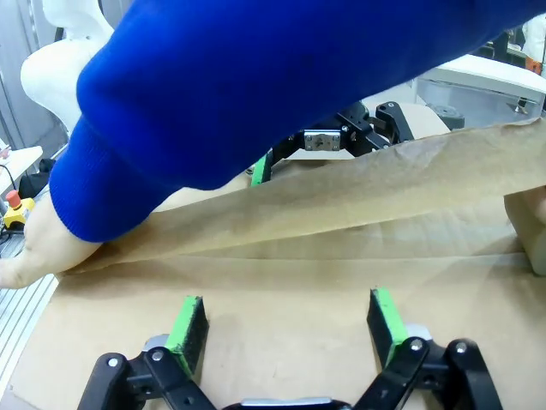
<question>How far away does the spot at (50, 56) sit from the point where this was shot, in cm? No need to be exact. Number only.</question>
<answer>38</answer>
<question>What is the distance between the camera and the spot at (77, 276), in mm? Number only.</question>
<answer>314</answer>
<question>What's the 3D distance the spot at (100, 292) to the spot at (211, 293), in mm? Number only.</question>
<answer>132</answer>
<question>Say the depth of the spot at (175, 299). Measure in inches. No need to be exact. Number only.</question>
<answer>11</answer>
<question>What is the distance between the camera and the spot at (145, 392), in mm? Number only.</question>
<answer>107</answer>
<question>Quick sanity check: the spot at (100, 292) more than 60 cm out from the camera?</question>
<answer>No.</answer>
